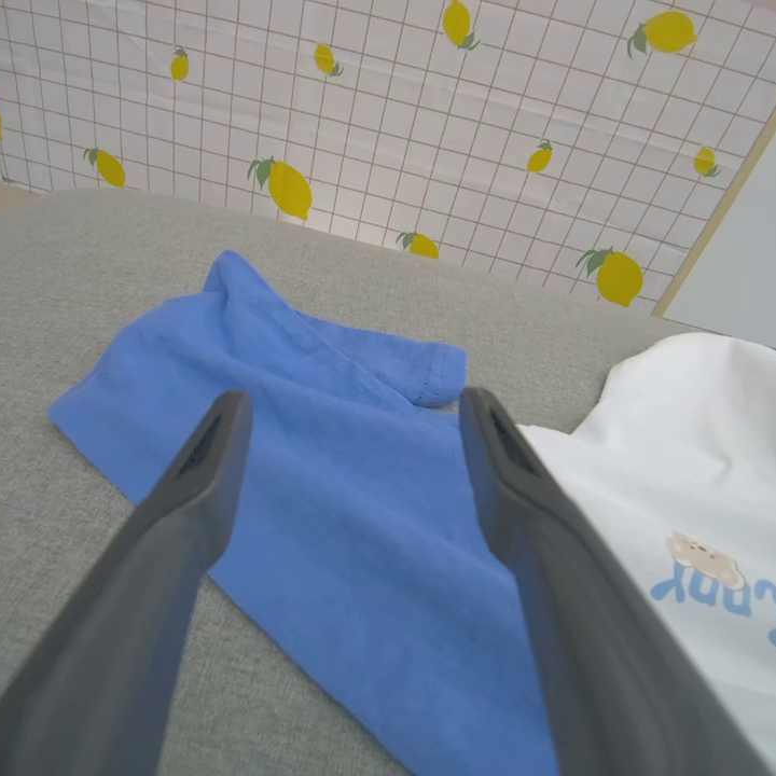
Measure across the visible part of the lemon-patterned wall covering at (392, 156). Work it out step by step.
Physical size ≈ 126.1 cm
Edge pixels: (1, 156), (751, 156)
Apparent size = 751 - 1 = 750 px
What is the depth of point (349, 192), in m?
0.89
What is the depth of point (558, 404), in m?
0.28
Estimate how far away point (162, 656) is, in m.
0.07
